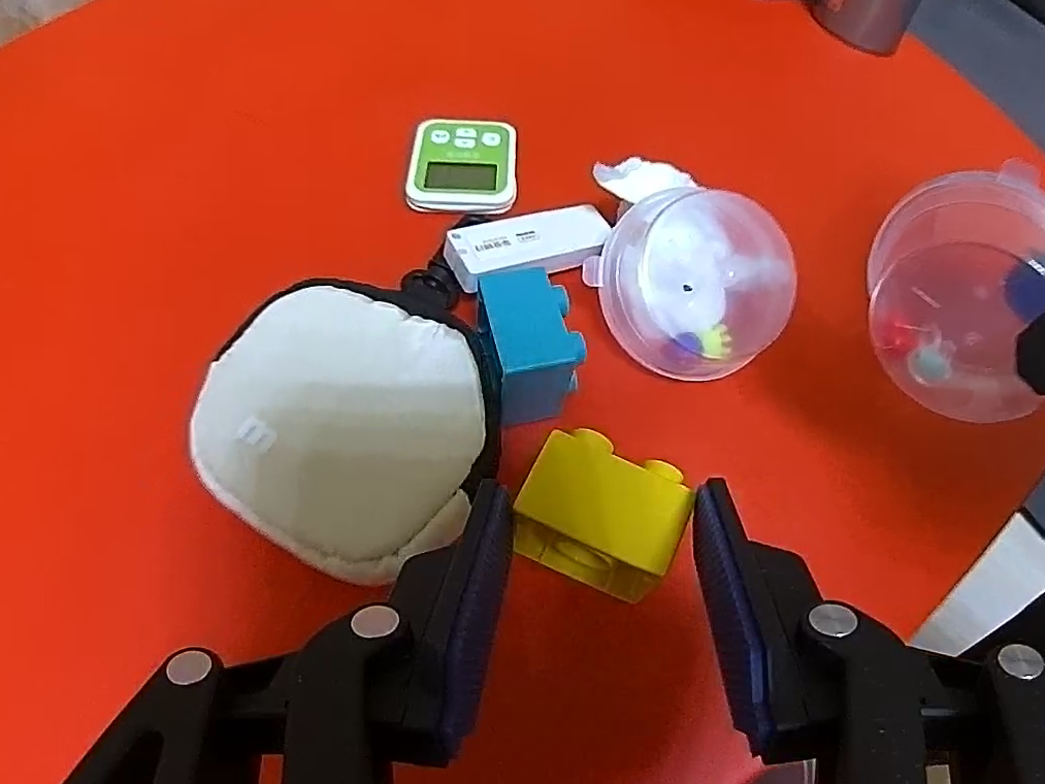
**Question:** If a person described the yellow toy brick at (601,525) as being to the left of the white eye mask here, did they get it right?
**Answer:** no

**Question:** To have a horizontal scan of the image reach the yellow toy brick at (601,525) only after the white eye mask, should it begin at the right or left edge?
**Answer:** left

